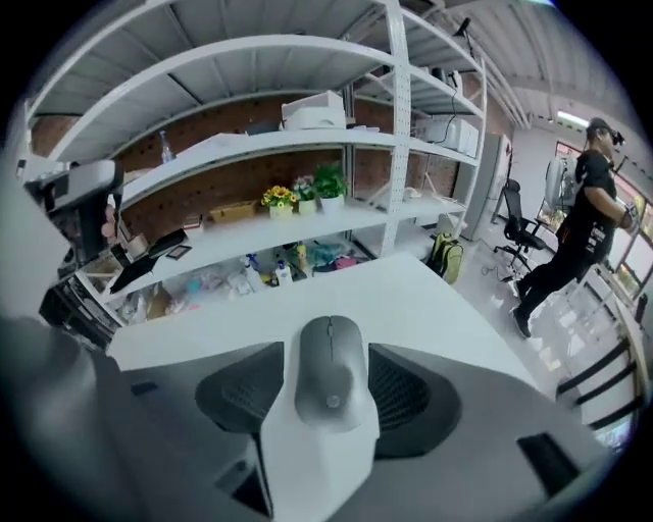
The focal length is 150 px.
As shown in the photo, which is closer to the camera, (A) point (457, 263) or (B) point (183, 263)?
(B) point (183, 263)

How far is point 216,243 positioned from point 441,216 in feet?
6.637

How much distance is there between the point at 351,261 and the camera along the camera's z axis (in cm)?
112.5

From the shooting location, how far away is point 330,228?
77.7cm

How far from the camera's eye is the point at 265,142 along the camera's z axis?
1.472 ft

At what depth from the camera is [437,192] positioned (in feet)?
5.646

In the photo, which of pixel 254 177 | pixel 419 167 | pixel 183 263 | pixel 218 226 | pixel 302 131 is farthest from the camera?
pixel 419 167

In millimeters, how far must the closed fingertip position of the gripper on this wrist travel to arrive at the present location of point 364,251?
1231

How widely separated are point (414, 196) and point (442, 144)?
0.471 metres

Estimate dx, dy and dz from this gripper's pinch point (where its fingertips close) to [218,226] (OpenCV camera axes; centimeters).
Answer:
(-65.6, -29.9, 73.7)

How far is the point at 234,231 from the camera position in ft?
2.540

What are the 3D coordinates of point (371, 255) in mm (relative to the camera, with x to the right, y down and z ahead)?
(391, -86, 1232)

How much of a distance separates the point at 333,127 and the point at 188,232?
942mm

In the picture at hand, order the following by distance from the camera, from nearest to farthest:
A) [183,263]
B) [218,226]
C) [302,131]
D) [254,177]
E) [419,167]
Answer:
[302,131], [183,263], [218,226], [254,177], [419,167]

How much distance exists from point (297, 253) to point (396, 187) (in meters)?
0.762

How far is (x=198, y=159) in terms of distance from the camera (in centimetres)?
39.9

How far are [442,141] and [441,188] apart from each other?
3.996 ft

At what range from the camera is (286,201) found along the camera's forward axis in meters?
0.783

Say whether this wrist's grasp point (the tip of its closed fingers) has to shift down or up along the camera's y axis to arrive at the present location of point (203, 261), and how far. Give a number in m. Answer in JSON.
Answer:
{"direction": "up", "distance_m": 0.073}

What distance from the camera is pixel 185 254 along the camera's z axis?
24.31 inches

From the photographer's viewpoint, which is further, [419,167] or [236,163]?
[419,167]

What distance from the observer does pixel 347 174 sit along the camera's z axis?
116.2 cm

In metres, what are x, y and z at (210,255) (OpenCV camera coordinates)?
(-0.517, -0.048, 0.609)

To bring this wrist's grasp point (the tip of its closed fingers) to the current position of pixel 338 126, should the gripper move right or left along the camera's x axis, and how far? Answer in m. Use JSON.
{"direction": "right", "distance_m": 0.063}

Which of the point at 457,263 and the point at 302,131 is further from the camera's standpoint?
the point at 457,263

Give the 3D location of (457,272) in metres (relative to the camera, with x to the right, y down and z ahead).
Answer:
(1.220, 0.063, 1.152)

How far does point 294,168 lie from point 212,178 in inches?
24.16
